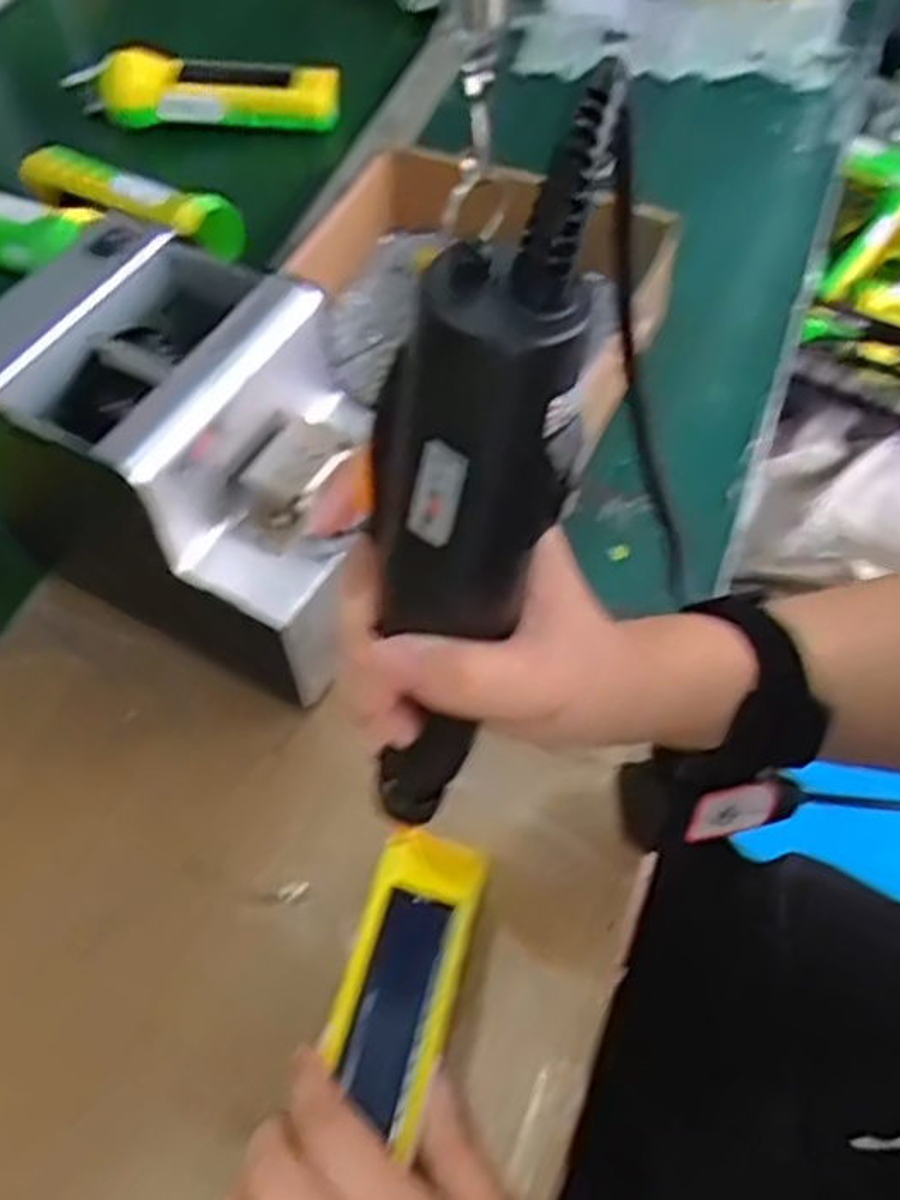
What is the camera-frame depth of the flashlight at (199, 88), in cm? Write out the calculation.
Opposite edges: (60, 86), (340, 91)
True span across the view ≈ 20.4 cm
Span in the image = √((340 - 60)² + (91 - 86)²) = 280 px
Focal length ≈ 1010 px
Depth = focal length × true span / span in the image = 1010 × 20.4 / 280 = 73.6 cm
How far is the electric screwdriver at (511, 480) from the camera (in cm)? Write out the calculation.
Opposite edges: (617, 60), (400, 822)
True span across the view ≈ 21.7 cm
Span in the image = √((617 - 400)² + (822 - 60)²) = 792 px
Depth = focal length × true span / span in the image = 1010 × 21.7 / 792 = 27.7 cm
